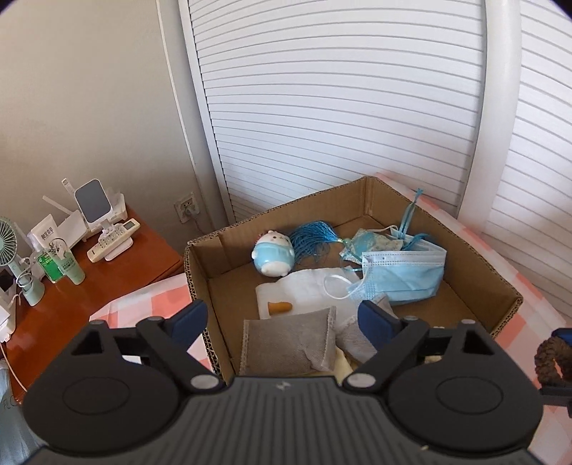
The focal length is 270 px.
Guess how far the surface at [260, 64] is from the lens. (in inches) The z-distance from the camera to the surface at [260, 64] is 19.8in.
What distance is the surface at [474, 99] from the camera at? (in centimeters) From the lens, the surface at [474, 99] is about 27.3cm away.
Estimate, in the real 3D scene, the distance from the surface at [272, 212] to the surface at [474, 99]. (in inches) The surface at [272, 212] and the surface at [474, 99] sit about 13.4in from each other.
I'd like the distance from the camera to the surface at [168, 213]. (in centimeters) From where the picture was taken, the surface at [168, 213] is about 86.2cm away.
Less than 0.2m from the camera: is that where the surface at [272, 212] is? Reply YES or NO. NO
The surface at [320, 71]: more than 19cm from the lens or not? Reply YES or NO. YES
